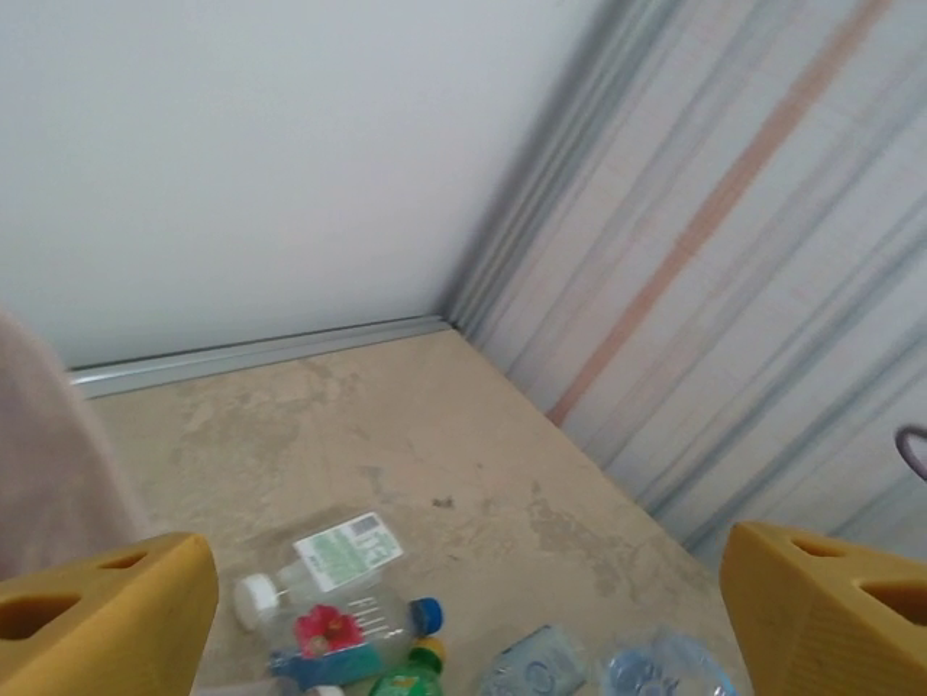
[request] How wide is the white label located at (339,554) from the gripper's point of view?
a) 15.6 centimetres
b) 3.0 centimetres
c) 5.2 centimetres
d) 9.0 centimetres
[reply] c
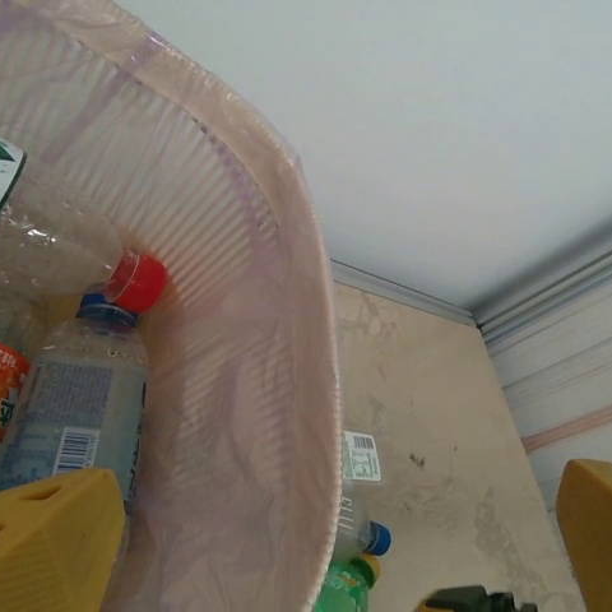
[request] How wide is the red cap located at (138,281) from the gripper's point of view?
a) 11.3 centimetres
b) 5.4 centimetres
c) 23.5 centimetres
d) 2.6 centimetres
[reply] d
